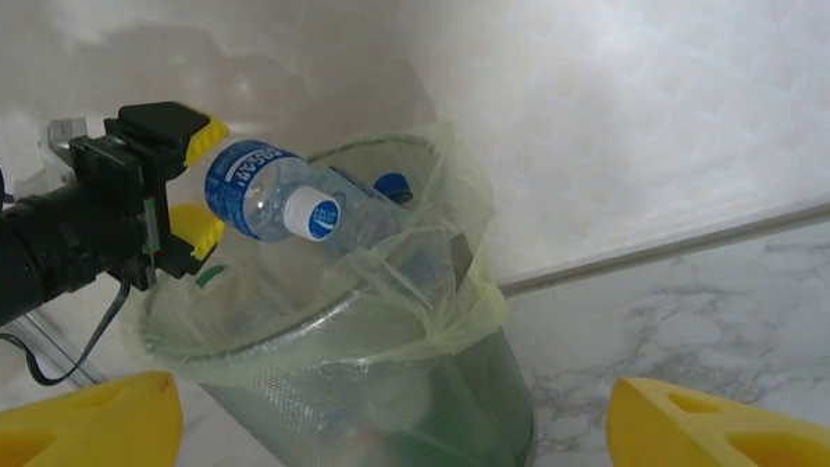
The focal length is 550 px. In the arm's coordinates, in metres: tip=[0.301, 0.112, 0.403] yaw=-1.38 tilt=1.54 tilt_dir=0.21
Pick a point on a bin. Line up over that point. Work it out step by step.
Bin: at (405, 413)
Where the gripper would land: below the picture
Offset right in the picture ≈ -0.092 m
Offset up in the picture ≈ 0.196 m
Picture right, in the arm's axes = (cos(yaw), sin(yaw)) = (cos(-1.38), sin(-1.38)) = (0.190, -0.982)
Picture up, in the arm's axes = (-sin(yaw), cos(yaw)) = (0.982, 0.190)
Move = offset right × picture right + offset up × picture up = -0.092 × (0.190, -0.982) + 0.196 × (0.982, 0.190) = (0.175, 0.128) m
Target = tip + move = (0.301, 0.112) + (0.175, 0.128) = (0.476, 0.240) m
Distance to move = √(0.175² + 0.128²) = 0.217 m
Lined up to begin with (within 0.02 m)? 0.217 ≥ 0.02, so no
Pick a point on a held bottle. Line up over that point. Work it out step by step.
Held bottle: at (259, 193)
Where the gripper would land: below the picture
Offset right in the picture ≈ -0.117 m
Offset up in the picture ≈ 0.249 m
Picture right, in the arm's axes = (cos(yaw), sin(yaw)) = (cos(-1.38), sin(-1.38)) = (0.190, -0.982)
Picture up, in the arm's axes = (-sin(yaw), cos(yaw)) = (0.982, 0.190)
Move = offset right × picture right + offset up × picture up = -0.117 × (0.190, -0.982) + 0.249 × (0.982, 0.190) = (0.222, 0.162) m
Target = tip + move = (0.301, 0.112) + (0.222, 0.162) = (0.523, 0.274) m
Distance to move = √(0.222² + 0.162²) = 0.275 m
Lined up to begin with (within 0.02 m)? 0.275 ≥ 0.02, so no
